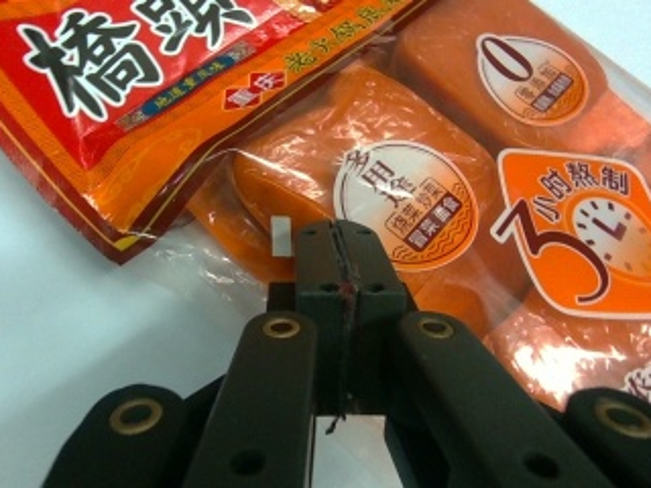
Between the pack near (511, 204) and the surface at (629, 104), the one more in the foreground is the pack near (511, 204).
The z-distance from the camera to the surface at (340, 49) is 12.2 centimeters.
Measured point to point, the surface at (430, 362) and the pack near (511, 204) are 5.7 centimeters apart.
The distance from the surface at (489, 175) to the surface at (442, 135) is 1.5 centimeters.
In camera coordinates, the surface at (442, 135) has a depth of 11.4 centimeters.
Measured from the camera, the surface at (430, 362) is 6.5 centimeters away.
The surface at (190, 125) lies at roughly 9.9 centimeters from the camera.
